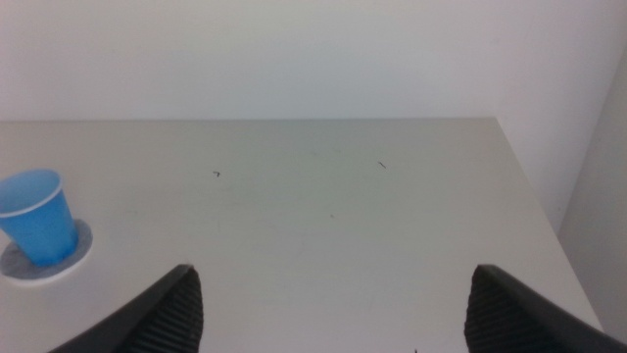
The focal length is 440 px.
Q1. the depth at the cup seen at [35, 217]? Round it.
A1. 39cm

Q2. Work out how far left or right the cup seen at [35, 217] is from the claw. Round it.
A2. 25cm left

